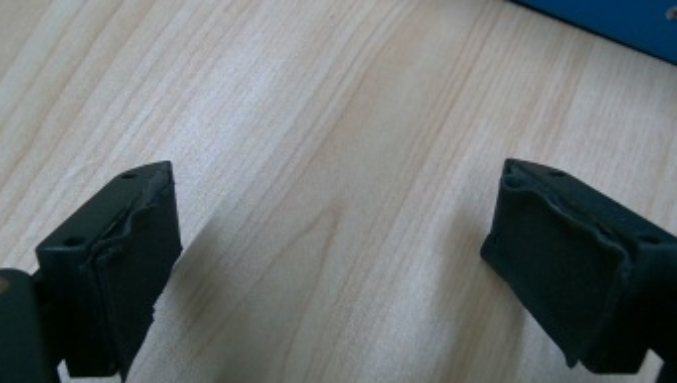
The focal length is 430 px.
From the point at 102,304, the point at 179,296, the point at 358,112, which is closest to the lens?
the point at 102,304

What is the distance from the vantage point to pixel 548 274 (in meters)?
0.078

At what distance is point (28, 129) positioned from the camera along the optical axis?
0.114 m

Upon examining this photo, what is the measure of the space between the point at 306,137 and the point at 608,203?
6.9cm

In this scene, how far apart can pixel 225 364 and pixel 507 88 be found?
10.2 cm

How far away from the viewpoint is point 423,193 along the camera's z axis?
11.0 centimetres

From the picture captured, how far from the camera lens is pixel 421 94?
0.122 m

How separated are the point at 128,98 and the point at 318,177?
0.060 metres

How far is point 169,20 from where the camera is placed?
0.130 m

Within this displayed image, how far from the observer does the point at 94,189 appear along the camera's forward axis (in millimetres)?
108

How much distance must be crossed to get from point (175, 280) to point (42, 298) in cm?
3.9

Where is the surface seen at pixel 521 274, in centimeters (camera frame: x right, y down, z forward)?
(3.5, 1.6, 8.5)

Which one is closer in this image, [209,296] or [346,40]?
[209,296]

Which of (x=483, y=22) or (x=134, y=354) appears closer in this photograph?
(x=134, y=354)

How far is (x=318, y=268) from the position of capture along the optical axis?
102mm

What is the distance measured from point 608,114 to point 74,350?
134 millimetres

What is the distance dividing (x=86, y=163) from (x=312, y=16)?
0.255 feet

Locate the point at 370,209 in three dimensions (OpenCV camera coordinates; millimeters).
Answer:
(8, 4, 108)

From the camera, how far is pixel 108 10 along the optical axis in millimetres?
131

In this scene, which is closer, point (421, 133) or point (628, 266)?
point (628, 266)

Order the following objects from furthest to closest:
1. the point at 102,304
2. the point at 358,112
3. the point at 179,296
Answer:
the point at 358,112 → the point at 179,296 → the point at 102,304

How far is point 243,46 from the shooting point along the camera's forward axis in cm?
12.7

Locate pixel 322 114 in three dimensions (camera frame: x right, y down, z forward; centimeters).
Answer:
(-0.5, -2.1, 11.8)
